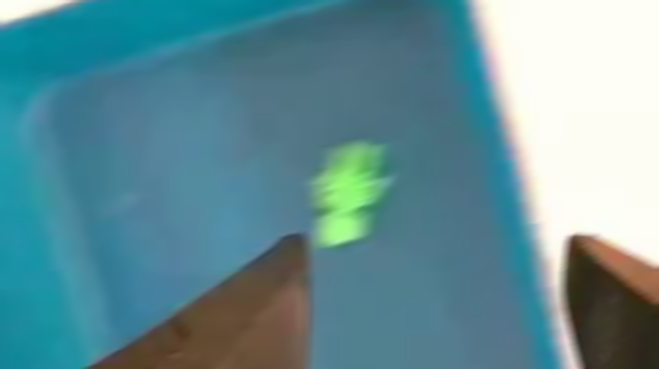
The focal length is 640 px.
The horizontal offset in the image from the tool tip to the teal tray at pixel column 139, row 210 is eleven centimetres left.
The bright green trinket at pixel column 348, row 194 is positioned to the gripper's left.
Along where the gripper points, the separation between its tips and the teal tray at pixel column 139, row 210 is thirteen centimetres.
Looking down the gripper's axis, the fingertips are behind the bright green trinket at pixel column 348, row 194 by twelve centimetres.
